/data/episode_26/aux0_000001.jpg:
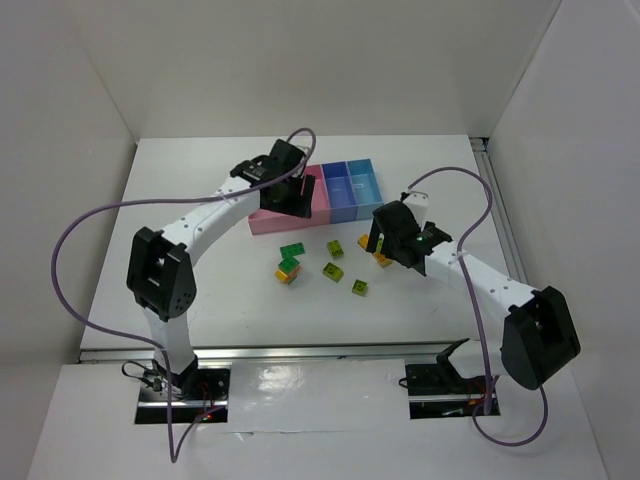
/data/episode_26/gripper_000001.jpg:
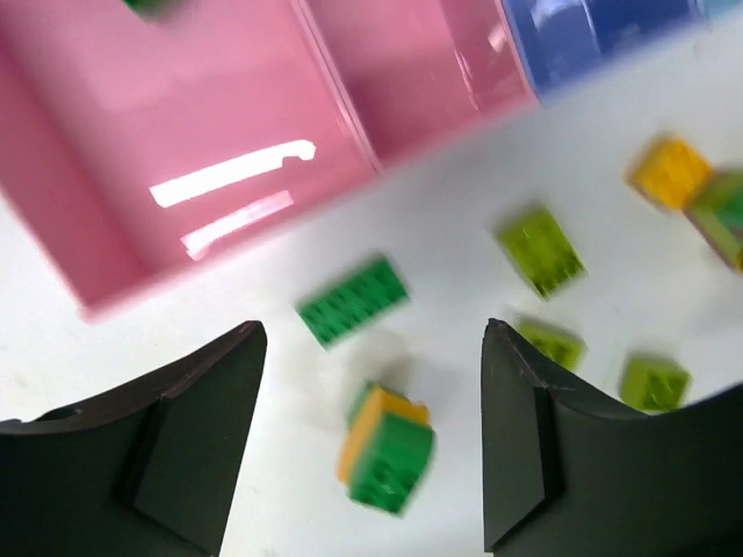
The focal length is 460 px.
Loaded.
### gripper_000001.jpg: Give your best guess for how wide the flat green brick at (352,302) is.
3.2 centimetres

